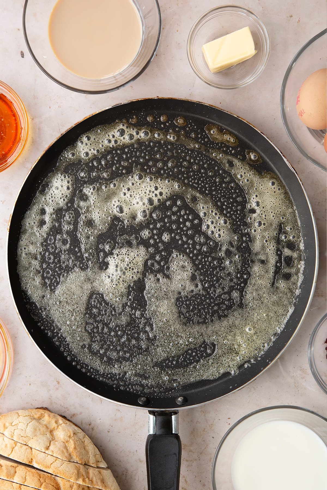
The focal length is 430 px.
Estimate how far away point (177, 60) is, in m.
0.351
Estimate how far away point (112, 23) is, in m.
0.335
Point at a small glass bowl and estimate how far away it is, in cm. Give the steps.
Position in the image: (223, 27)
Edge pixels: (217, 7), (239, 86)
Span in the image = √((239 - 217)² + (86 - 7)²) = 82 px
True span ≈ 6.7 cm
Distance = focal length · true span / span in the image = 430 · 6.7 / 82 = 35.1 cm
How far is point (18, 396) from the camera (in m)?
0.360
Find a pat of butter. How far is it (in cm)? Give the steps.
Position in the image: (229, 50)
Edge pixels: (206, 61), (252, 38)
Span in the image = √((252 - 206)² + (61 - 38)²) = 51 px
True span ≈ 4.0 cm
Distance = focal length · true span / span in the image = 430 · 4.0 / 51 = 33.7 cm
